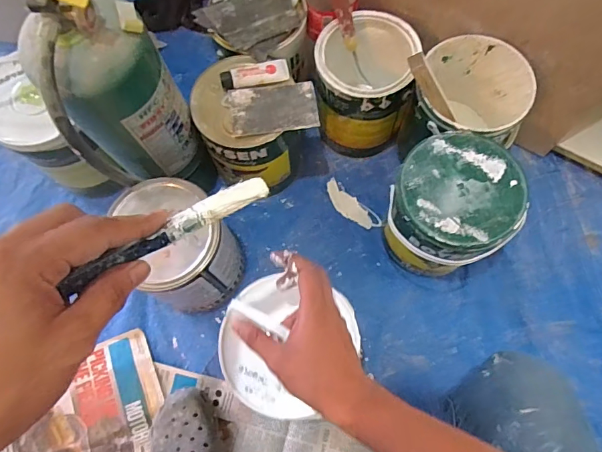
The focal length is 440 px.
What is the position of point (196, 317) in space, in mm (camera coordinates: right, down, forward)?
(-183, 160, 767)

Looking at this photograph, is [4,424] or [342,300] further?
[342,300]

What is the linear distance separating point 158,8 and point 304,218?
1.835 ft

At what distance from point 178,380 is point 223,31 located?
0.568m

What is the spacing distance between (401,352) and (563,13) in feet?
1.823

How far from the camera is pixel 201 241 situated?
604mm

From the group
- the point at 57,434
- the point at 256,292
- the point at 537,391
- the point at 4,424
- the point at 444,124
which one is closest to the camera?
the point at 4,424

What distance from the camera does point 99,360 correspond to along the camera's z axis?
2.419 ft

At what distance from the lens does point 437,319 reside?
2.454ft

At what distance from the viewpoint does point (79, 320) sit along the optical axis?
0.222 meters

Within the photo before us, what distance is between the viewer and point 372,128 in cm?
75.0

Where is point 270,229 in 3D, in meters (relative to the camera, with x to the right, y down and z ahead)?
(-0.056, 0.006, 0.814)

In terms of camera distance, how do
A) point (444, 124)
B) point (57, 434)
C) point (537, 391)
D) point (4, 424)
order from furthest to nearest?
point (57, 434) > point (444, 124) > point (537, 391) > point (4, 424)

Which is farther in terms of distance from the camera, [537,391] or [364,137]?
[364,137]

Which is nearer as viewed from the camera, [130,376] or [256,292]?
[256,292]

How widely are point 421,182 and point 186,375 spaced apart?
0.487 m

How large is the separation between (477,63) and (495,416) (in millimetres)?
540

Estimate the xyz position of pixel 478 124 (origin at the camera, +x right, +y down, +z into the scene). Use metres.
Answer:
(0.339, -0.193, 0.837)

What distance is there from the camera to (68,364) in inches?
8.36

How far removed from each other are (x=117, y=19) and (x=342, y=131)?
0.416 meters

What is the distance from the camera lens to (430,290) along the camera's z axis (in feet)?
2.503

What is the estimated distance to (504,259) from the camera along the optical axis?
0.772 m

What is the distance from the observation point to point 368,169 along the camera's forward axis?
0.839 meters
